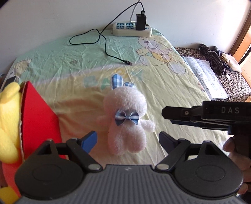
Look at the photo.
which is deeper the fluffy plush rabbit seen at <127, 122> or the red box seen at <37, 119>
It would be the fluffy plush rabbit.
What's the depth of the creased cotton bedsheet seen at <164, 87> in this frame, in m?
That's 0.305 m.
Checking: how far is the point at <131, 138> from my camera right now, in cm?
That's 19.3 cm.
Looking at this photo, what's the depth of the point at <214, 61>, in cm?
I'd say 58.6 cm.
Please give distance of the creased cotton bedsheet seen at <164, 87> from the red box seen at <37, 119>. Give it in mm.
roughly 298 mm
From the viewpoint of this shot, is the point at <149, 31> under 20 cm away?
no
